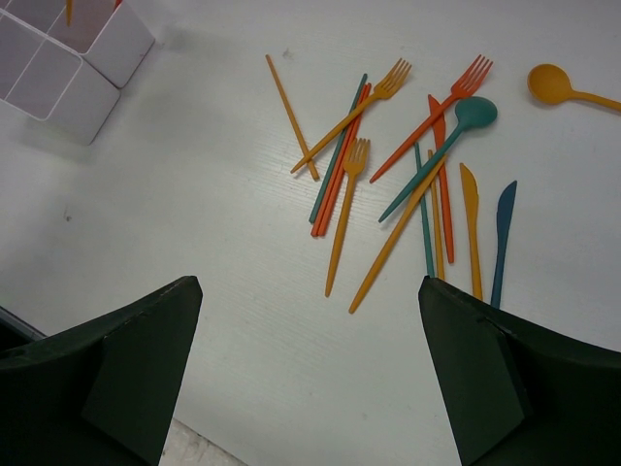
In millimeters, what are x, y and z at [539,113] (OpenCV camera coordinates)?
(236, -120, 383)

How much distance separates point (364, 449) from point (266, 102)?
1.281 feet

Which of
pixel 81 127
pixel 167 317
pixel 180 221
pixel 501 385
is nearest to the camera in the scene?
pixel 501 385

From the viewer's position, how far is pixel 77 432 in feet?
0.238

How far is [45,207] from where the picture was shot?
512 millimetres

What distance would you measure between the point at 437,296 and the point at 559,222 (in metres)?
0.299

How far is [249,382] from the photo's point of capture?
15.17 inches

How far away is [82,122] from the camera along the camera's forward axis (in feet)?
1.633

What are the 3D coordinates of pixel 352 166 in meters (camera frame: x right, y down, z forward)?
(0.049, -0.069, 0.408)

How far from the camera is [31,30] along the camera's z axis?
45.3cm

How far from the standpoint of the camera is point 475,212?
0.374m

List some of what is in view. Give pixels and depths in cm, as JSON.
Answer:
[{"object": "teal spoon", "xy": [471, 112], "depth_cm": 39.2}, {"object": "orange spoon", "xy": [553, 84], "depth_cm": 38.1}]

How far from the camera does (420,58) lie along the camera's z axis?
0.432 meters

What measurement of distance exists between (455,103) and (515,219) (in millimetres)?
140

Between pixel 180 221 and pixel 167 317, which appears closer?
pixel 167 317

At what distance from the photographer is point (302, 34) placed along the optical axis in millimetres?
481

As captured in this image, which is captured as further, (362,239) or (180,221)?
(180,221)

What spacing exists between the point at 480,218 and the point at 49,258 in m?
0.519
